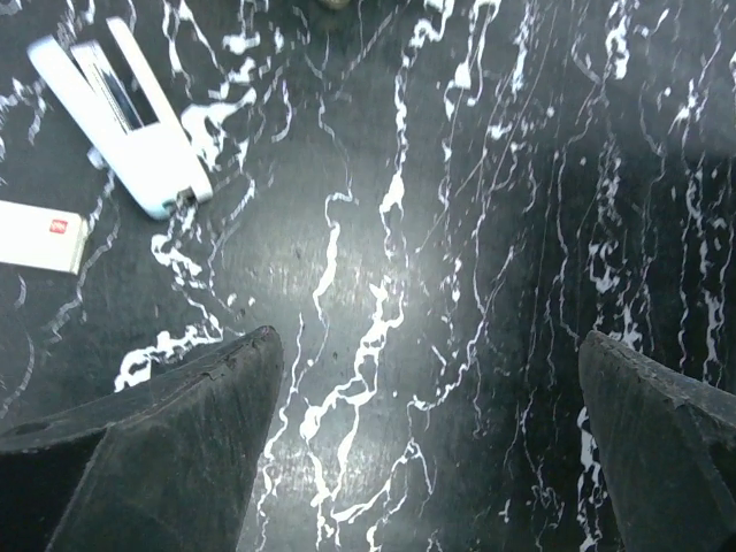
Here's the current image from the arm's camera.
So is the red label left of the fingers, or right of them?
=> left
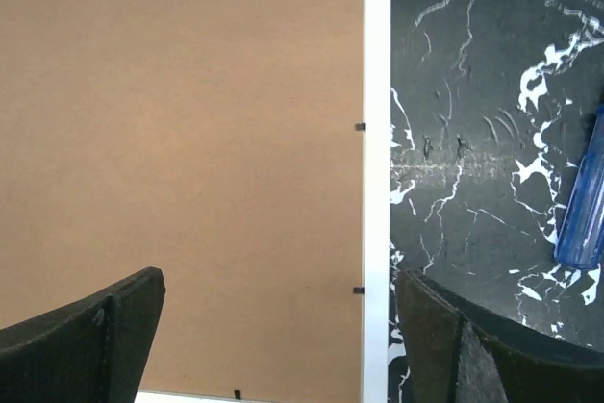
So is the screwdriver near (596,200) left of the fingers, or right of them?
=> right
